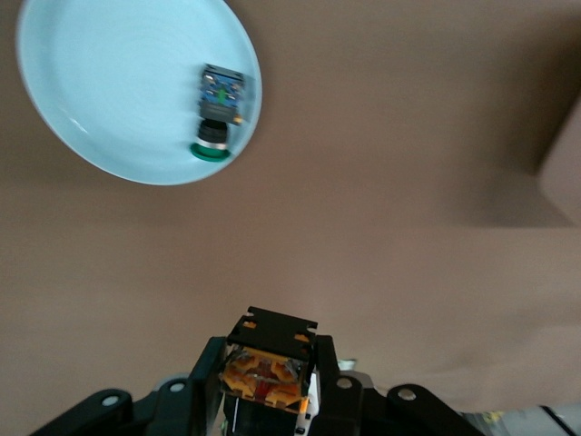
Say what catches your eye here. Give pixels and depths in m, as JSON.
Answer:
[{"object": "orange switch", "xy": [265, 375], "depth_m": 0.133}]

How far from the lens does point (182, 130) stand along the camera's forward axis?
13.09 inches

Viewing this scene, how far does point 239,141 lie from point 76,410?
26.3 centimetres

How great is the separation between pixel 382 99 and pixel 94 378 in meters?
0.574

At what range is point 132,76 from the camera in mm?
299

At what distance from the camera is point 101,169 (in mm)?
327

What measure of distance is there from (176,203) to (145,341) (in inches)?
9.72

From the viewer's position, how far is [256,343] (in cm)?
13.4

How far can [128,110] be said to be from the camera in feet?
1.032

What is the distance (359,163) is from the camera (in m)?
0.386

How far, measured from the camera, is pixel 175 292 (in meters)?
0.460

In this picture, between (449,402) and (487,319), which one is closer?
(487,319)

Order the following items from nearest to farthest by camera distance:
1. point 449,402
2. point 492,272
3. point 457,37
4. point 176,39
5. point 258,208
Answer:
1. point 176,39
2. point 457,37
3. point 258,208
4. point 492,272
5. point 449,402

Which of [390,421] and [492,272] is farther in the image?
[492,272]

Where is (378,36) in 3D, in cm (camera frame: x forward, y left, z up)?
(31.1, -7.5, 16.5)

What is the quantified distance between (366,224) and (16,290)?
1.414ft

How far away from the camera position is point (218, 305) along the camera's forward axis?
1.595 feet

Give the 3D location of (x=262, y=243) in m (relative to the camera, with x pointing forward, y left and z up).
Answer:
(0.432, 0.038, -0.027)
